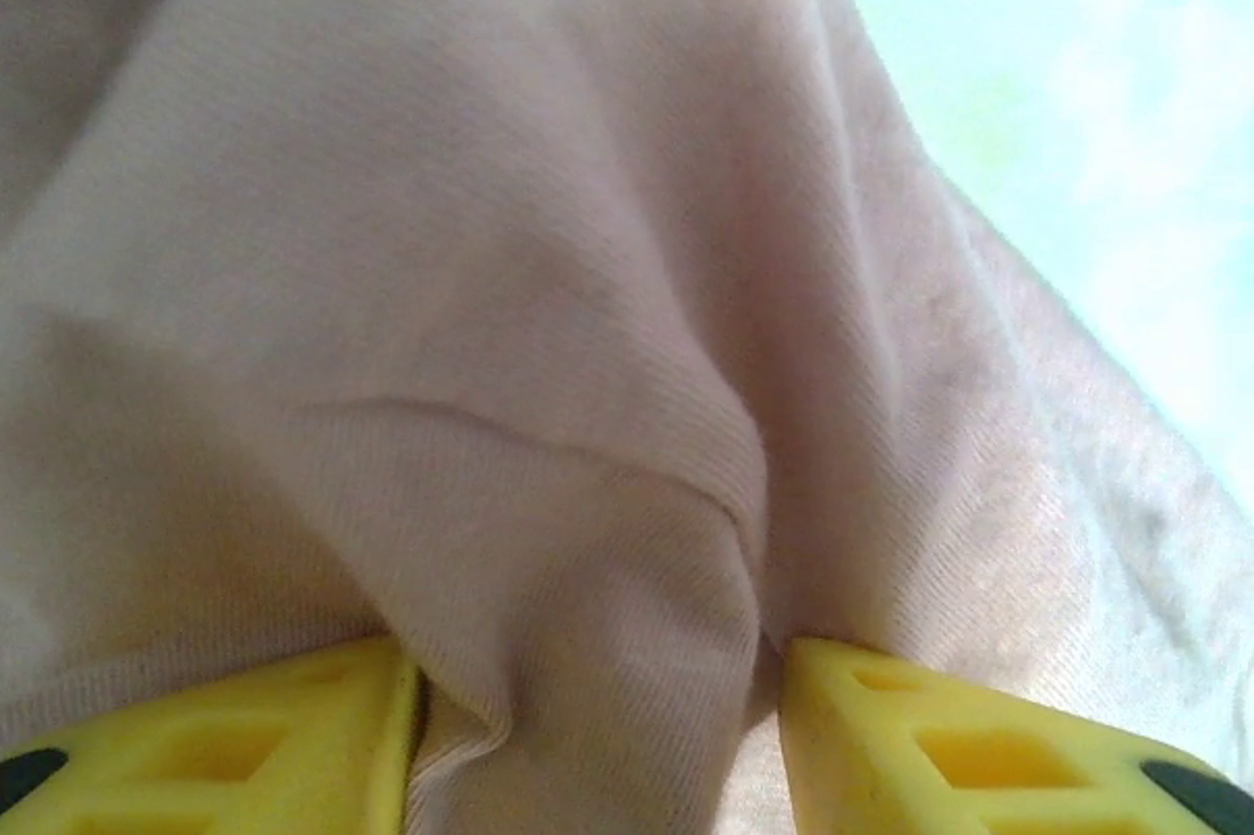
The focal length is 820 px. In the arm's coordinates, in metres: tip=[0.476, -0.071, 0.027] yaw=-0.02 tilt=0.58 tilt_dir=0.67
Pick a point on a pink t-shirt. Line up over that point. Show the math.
Pink t-shirt: pixel (463, 289)
Spot straight below the gripper: (600, 675)
Gap right in the picture ≈ -0.018 m
Gap up in the picture ≈ 0.045 m
Picture right, in the arm's axes = (cos(yaw), sin(yaw)) = (cos(-0.02), sin(-0.02)) = (1.000, -0.020)
Picture up, in the arm's axes = (-sin(yaw), cos(yaw)) = (0.020, 1.000)
Move = gap right · picture right + gap up · picture up = -0.018 · (1.000, -0.020) + 0.045 · (0.020, 1.000) = (-0.017, 0.045) m
New position = tip + move = (0.476, -0.071) + (-0.017, 0.045) = (0.459, -0.026) m
Distance to move = √((-0.017)² + 0.045²) = 0.048 m
Lined up to begin with (within 0.02 m)? 0.048 ≥ 0.02, so no
